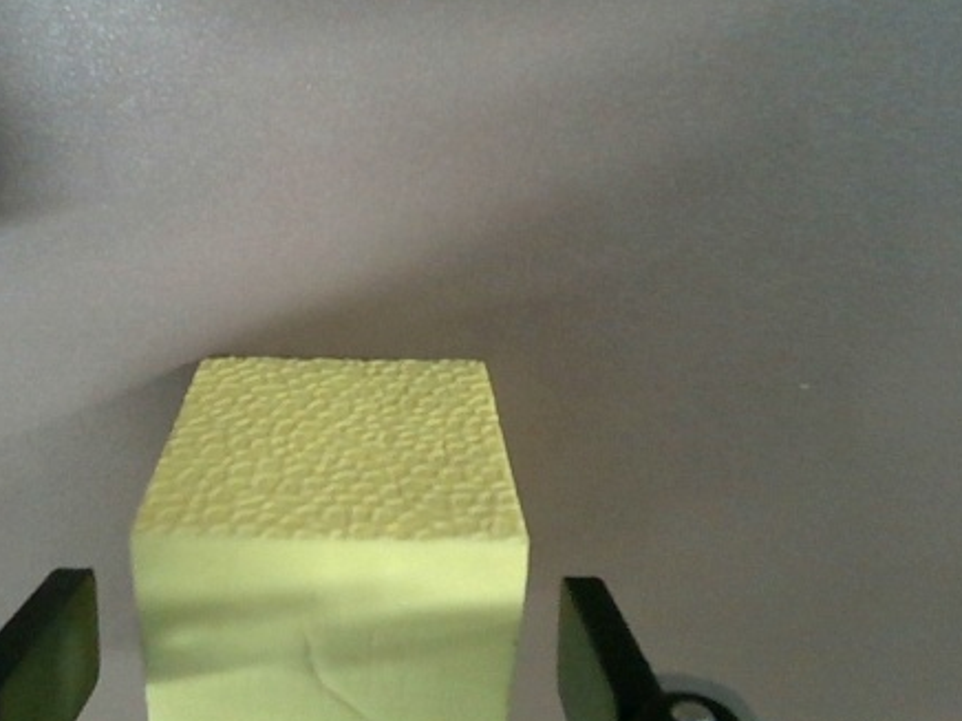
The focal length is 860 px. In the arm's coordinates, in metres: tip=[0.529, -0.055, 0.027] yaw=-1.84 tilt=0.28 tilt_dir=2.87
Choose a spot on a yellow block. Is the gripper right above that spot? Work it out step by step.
Yellow block: at (329, 616)
Spot straight below the gripper: (328, 626)
Offset right in the picture ~ 0.003 m
Offset up in the picture ~ 0.025 m
Picture right, in the arm's axes = (cos(yaw), sin(yaw)) = (cos(-1.84), sin(-1.84)) = (-0.266, -0.964)
Picture up, in the arm's axes = (-sin(yaw), cos(yaw)) = (0.964, -0.266)
Move = offset right * picture right + offset up * picture up = 0.003 * (-0.266, -0.964) + 0.025 * (0.964, -0.266) = (0.023, -0.010) m
Target = tip + move = (0.529, -0.055) + (0.023, -0.010) = (0.552, -0.065) m
Distance to move = sqrt(0.023**2 + (-0.010)**2) = 0.025 m
Lined up (within 0.02 m)? 0.025 >= 0.02, so no
